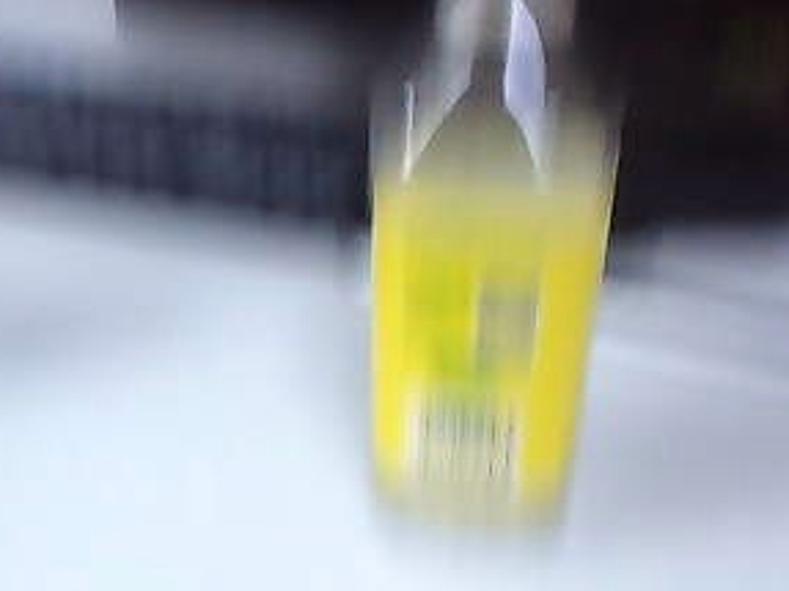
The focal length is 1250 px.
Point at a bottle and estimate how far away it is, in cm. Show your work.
Position in the image: (496, 141)
Edge pixels: (375, 197), (611, 197)
Size in pixels = 611 - 375 = 236 px
Physical size ≈ 5.6 cm
Distance = focal length × physical size / size in pixels = 1250 × 5.6 / 236 = 29.7 cm
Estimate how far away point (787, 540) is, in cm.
35.7
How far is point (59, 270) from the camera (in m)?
0.51
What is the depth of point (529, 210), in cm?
29.0
